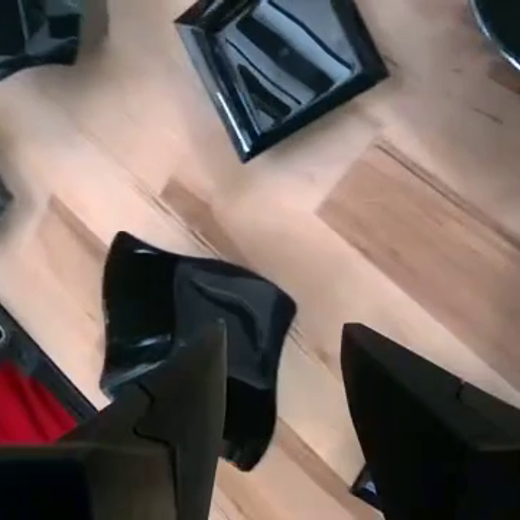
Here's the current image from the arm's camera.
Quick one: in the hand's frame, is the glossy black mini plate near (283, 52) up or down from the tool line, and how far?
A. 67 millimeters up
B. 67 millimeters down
A
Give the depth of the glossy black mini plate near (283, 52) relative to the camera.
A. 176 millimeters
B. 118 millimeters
A
